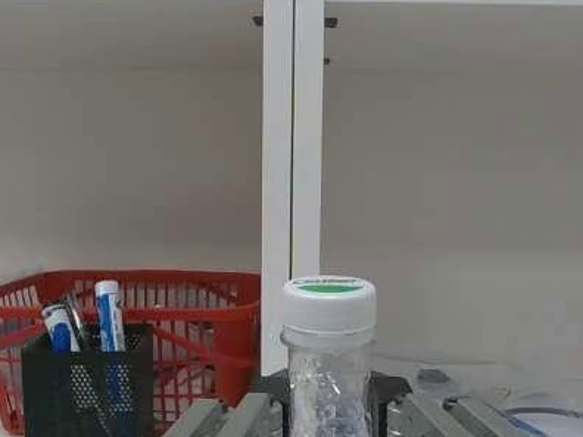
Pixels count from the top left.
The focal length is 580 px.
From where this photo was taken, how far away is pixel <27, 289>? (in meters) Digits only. 0.57
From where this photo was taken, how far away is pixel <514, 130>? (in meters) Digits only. 0.60
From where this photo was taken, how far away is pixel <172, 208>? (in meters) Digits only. 0.62
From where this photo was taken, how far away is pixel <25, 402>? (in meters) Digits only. 0.36
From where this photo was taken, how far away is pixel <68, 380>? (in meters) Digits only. 0.36
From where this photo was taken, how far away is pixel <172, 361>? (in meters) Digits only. 0.45
